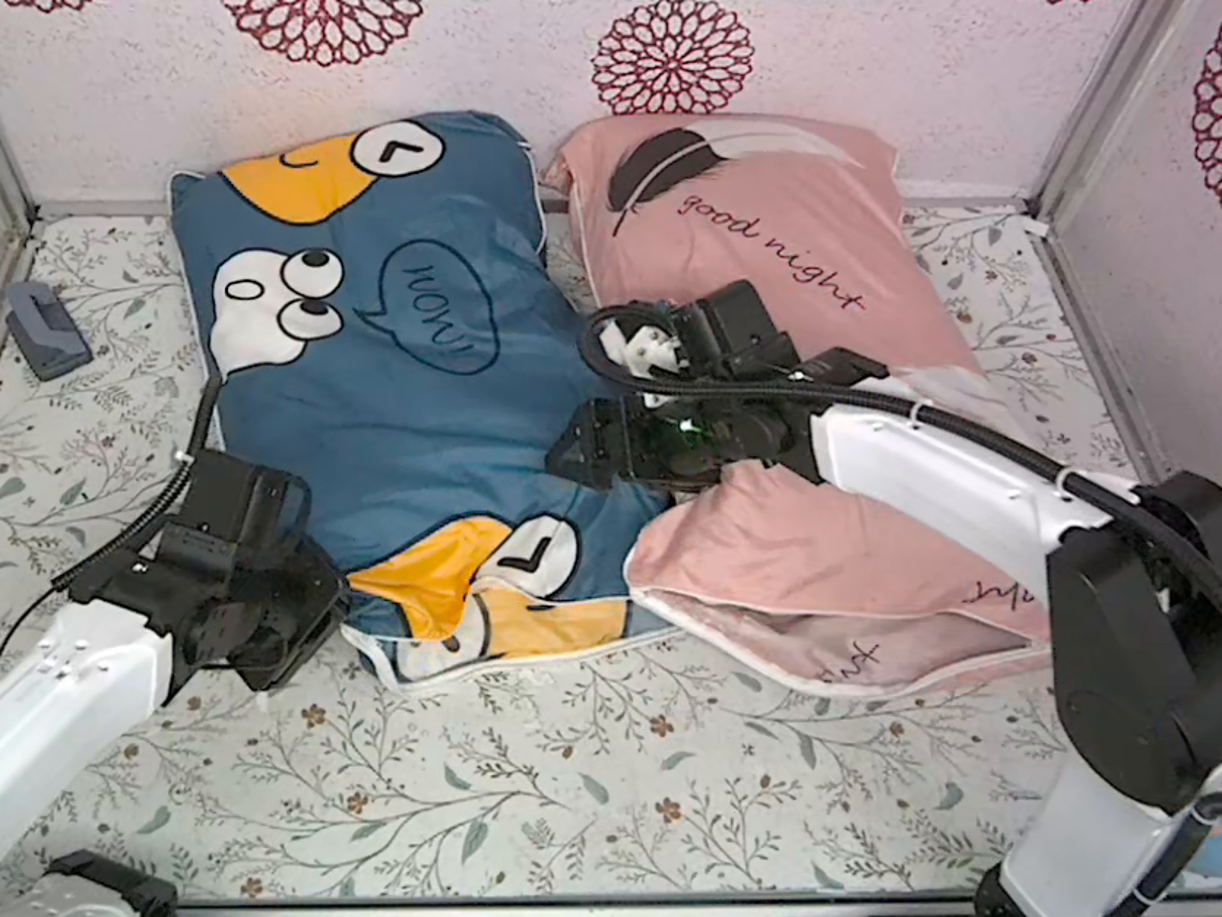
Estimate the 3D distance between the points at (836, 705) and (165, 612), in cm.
56.9
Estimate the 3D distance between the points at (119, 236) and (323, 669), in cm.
56.3
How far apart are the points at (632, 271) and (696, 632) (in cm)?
33.2
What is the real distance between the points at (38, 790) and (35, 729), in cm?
2.7
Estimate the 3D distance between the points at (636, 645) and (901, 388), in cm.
37.3
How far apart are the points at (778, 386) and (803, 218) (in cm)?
38.9
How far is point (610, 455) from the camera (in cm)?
81.1
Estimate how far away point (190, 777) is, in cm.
84.5
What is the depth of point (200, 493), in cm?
68.2
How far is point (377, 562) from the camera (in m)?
0.867
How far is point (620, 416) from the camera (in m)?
0.809
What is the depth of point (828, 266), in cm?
98.3
